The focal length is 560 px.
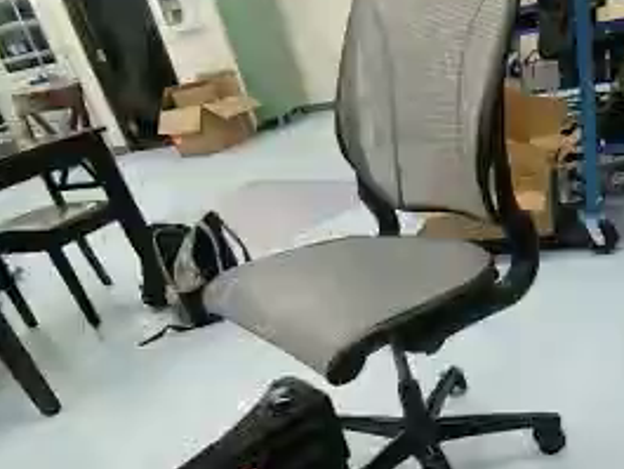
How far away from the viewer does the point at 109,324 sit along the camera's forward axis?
110.47 inches

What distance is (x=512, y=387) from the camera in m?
1.465

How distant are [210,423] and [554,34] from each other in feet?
9.502

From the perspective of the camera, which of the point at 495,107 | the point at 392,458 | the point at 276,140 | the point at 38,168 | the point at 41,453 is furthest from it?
the point at 276,140

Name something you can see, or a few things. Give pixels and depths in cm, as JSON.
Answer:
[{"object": "office chair", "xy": [429, 86], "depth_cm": 110.3}]

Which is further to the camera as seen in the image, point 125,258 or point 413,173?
point 125,258

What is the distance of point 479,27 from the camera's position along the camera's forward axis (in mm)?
981

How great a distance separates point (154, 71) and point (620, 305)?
6.788 m

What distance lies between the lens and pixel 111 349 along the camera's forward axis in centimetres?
252.1

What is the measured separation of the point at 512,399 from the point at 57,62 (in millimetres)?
7662

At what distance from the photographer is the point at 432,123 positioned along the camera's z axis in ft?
3.627

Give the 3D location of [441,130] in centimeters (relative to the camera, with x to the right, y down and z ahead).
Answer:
(23.9, -19.1, 108.0)

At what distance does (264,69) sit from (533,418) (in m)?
6.918

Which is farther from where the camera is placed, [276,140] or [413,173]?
[276,140]

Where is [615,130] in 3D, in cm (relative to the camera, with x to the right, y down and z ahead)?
(117.1, -43.5, 211.9)

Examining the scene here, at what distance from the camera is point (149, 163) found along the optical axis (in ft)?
23.507

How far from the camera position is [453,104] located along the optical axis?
1.038m

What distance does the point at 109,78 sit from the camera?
7.869m
